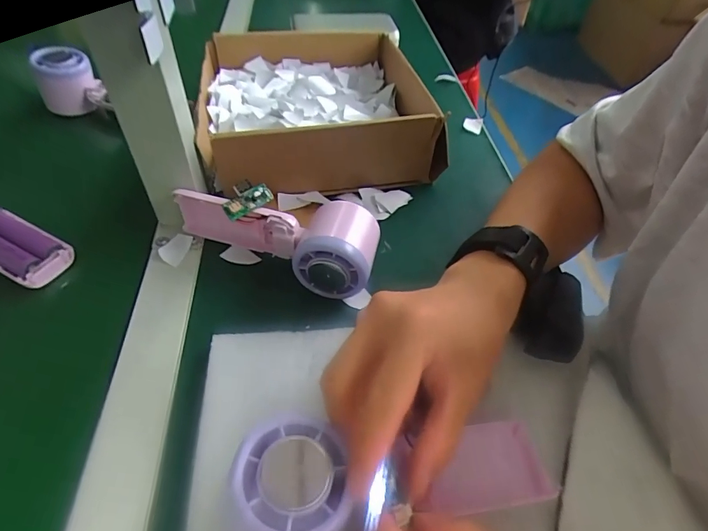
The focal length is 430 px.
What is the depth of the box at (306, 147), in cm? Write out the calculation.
Opposite edges: (196, 128), (447, 125)
Actual size: about 26.7 cm
Apparent size = sqrt((447 - 196)^2 + (128 - 125)^2) = 251 px
Depth = focal length * actual size / apparent size = 430 * 26.7 / 251 = 45.7 cm
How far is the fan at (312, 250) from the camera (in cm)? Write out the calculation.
Opposite edges: (184, 231), (378, 244)
Actual size: about 15.1 cm
Apparent size = sqrt((378 - 184)^2 + (244 - 231)^2) = 194 px
Depth = focal length * actual size / apparent size = 430 * 15.1 / 194 = 33.5 cm
